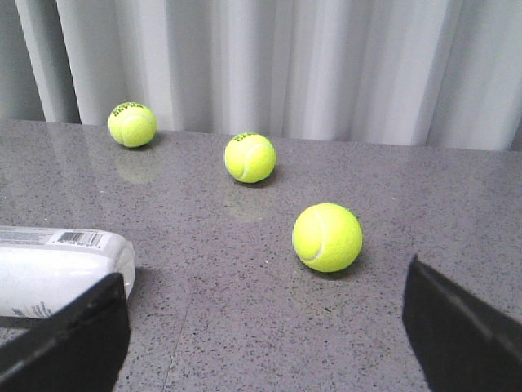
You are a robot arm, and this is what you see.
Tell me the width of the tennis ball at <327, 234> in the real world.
67 millimetres.
